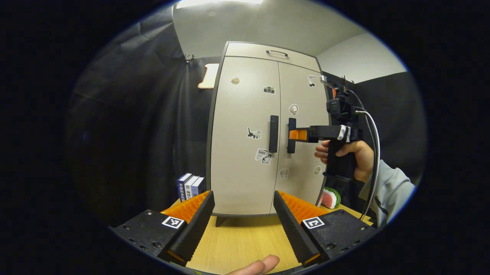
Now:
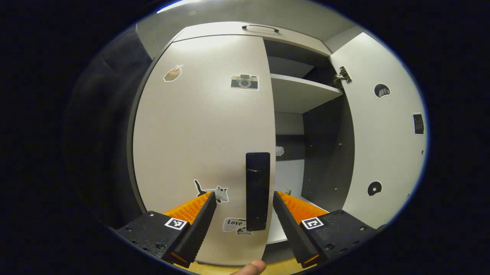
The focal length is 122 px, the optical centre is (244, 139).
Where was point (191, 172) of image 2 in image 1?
[246, 124]
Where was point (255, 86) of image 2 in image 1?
[273, 92]
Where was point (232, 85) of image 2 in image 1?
[264, 91]
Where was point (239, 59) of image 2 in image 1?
[266, 77]
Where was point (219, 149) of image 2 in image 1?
[259, 115]
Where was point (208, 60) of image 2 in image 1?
[252, 76]
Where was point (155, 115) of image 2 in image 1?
[229, 99]
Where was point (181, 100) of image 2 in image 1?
[242, 94]
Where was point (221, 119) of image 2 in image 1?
[260, 104]
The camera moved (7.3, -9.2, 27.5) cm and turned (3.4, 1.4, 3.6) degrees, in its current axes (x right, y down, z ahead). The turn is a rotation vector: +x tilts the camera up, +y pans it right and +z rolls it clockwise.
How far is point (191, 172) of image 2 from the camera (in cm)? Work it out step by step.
Same point in image 1: (246, 124)
Lens distortion: too large to triangulate
Depth ≈ 16.3 cm
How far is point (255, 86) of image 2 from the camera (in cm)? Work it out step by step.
Same point in image 1: (273, 92)
Lens distortion: too large to triangulate
Depth ≈ 18.5 cm
